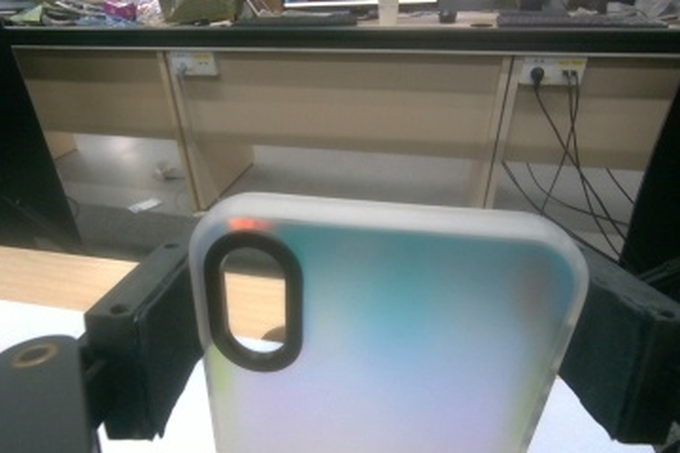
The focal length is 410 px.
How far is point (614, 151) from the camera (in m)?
1.353
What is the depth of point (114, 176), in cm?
215.8
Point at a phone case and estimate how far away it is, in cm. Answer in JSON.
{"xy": [435, 291], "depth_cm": 7.4}
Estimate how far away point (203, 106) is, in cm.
156.8
